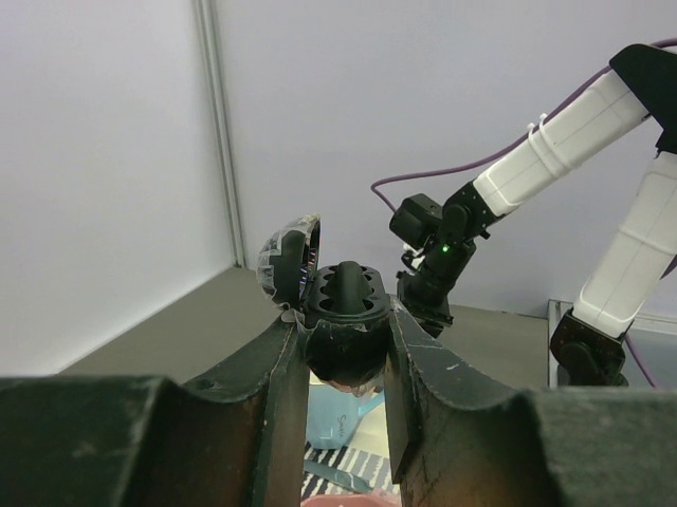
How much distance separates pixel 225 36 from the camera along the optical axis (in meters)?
0.87

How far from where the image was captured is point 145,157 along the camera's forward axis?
0.79 metres

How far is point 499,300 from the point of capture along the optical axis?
0.84 m

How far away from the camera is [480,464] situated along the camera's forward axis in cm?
4.2

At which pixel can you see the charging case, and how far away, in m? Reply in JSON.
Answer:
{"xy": [344, 305], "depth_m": 0.113}

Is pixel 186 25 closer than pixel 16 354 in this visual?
No

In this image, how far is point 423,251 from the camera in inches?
23.58

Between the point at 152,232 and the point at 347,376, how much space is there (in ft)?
2.69

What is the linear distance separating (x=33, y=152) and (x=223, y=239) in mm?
465

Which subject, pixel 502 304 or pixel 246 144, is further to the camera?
pixel 246 144

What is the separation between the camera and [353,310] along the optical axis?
0.370ft

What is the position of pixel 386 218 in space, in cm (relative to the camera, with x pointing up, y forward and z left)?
(7.6, 87.6, -9.0)

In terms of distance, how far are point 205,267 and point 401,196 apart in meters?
0.49

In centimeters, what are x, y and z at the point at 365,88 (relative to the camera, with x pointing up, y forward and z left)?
(32.1, 79.5, -4.2)

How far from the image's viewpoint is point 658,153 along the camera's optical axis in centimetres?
36.9

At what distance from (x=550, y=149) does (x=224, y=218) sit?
2.562 ft

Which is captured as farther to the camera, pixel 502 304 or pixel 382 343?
pixel 502 304

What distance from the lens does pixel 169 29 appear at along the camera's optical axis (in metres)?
0.80
